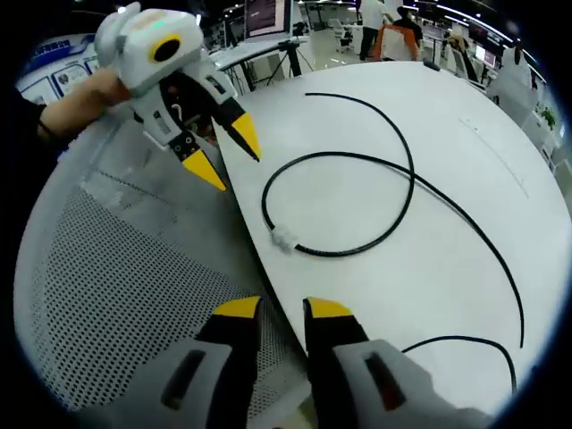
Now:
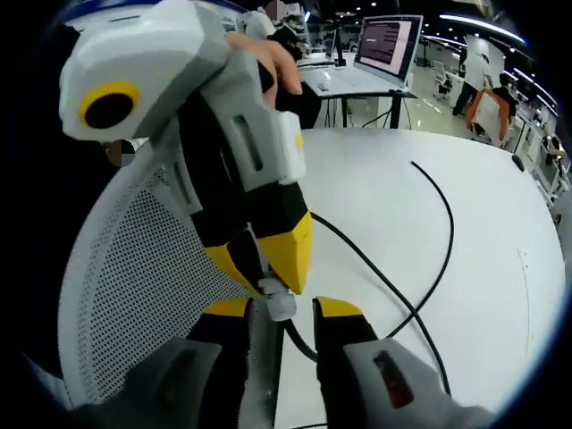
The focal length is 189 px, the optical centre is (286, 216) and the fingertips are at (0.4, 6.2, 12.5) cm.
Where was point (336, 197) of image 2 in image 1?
[269, 142]
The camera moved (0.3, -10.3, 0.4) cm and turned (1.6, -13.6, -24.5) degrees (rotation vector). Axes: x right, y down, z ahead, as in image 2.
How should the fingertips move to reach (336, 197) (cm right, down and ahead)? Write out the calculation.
Match in image 1: (269, 142)
Lens distortion: too large to triangulate
Estimated depth ≈ 34.4 cm
Right of the camera ≈ 9.4 cm
Down from the camera ≈ -3.5 cm
From the fingertips = (right, down, depth) − fingertips = (9.4, -3.5, 34.4) − (0.4, 6.2, 12.5) = (9.0, -9.7, 21.9) cm
Is that point where the fingertips would close? no
